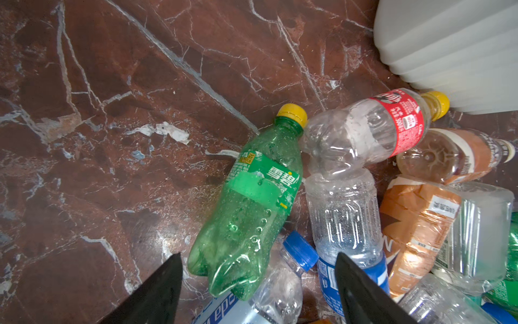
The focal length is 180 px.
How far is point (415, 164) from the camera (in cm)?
20.0
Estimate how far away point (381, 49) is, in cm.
20.3
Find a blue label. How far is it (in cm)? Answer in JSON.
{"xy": [376, 272], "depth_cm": 15.4}
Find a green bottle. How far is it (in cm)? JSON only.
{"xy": [229, 255], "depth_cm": 12.9}
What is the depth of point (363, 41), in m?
0.22
